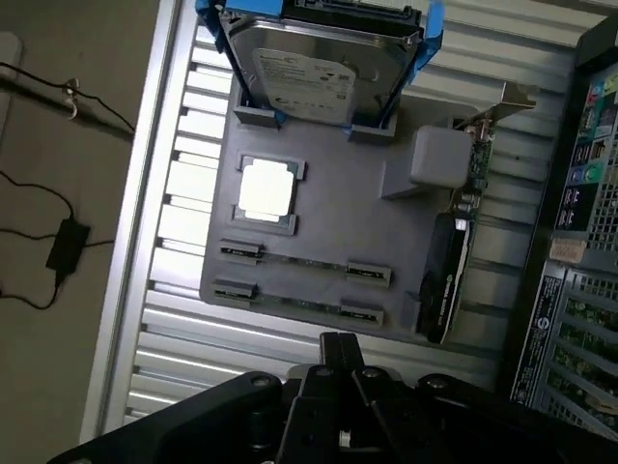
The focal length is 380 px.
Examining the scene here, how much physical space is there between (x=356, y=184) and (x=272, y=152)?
78 mm

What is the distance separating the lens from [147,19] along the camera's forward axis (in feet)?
3.907

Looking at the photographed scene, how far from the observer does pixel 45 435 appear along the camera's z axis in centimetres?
124.5

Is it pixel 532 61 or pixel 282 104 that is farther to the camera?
pixel 532 61

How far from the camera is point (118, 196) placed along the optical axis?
1192 mm

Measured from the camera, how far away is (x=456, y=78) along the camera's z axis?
334 millimetres

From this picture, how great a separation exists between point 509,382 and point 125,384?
344 millimetres

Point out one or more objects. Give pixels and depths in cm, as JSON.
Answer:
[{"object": "ram", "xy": [301, 264], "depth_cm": 33.3}, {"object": "grey tray", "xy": [357, 222], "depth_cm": 32.9}]

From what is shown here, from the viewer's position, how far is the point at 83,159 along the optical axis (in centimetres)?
119.3

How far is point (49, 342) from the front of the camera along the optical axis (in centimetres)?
122.8

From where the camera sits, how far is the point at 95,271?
1.207 m

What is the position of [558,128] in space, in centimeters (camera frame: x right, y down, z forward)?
(22.2, -9.6, 33.3)

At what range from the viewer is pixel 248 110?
0.954 ft

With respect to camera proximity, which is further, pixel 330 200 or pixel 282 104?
pixel 330 200

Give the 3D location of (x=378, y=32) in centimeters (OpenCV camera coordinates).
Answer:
(3.3, -9.7, 17.9)

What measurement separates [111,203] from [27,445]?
0.858 meters

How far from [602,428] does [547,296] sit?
10.3cm

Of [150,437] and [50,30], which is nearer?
[150,437]
